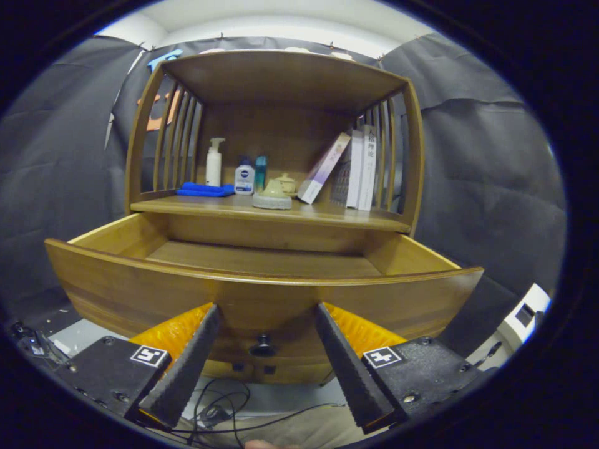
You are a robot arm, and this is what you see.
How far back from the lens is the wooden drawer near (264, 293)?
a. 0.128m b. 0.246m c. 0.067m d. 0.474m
a
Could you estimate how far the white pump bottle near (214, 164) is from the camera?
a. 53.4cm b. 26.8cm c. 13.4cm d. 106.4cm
a
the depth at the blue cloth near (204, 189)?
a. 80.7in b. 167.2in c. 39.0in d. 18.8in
d
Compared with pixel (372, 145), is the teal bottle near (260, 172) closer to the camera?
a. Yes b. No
b
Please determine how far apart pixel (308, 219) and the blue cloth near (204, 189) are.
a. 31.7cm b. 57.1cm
a
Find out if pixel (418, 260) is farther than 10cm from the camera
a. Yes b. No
a
